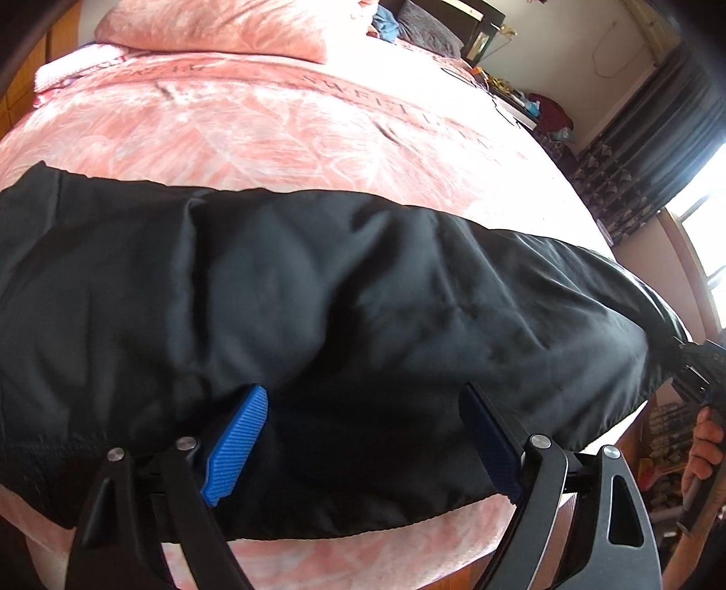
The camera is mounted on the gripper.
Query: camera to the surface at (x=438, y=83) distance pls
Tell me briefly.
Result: Approximately 60.5cm.
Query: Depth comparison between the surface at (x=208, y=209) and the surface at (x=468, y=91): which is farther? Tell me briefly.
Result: The surface at (x=468, y=91).
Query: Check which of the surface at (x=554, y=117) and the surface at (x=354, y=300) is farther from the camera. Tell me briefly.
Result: the surface at (x=554, y=117)
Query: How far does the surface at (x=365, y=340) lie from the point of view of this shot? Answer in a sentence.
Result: It's about 13.9cm away.
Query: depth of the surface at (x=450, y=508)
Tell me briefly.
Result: Maybe 12.1cm.
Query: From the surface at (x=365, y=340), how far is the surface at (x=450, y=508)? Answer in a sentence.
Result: They're about 10.8cm apart.
